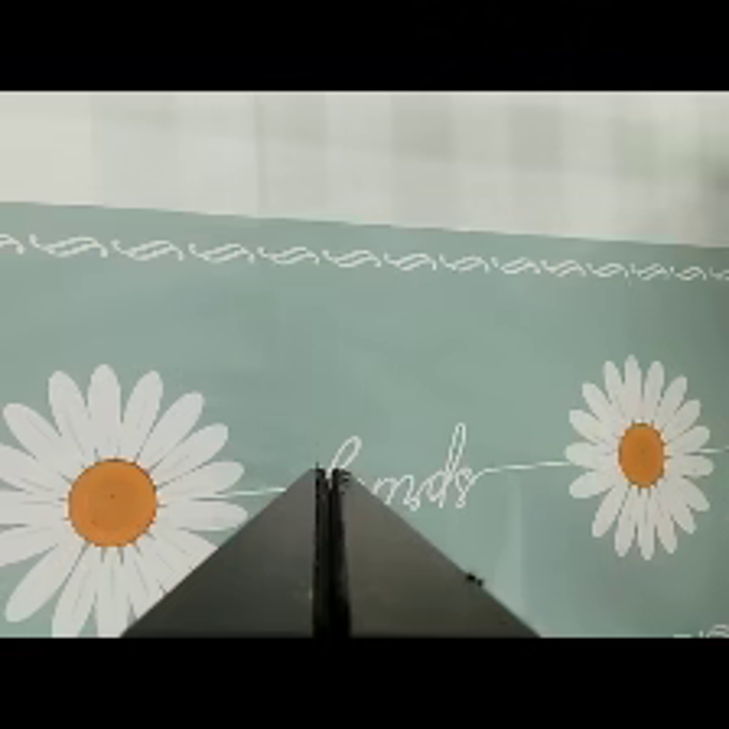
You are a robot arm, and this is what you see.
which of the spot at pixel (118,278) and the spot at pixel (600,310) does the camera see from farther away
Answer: I'd go with the spot at pixel (600,310).
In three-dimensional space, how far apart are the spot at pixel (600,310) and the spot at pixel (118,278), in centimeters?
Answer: Close to 28.6 cm.
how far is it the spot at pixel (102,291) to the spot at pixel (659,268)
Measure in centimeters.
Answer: Just about 34.7 cm.
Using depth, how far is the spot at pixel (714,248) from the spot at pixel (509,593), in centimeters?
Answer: About 27.8 cm, straight-line.
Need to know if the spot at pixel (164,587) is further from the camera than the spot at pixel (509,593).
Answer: No.
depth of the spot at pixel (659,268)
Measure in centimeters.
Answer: The spot at pixel (659,268) sits about 50.1 cm away.
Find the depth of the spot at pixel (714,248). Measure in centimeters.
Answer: Its depth is about 52.5 cm.
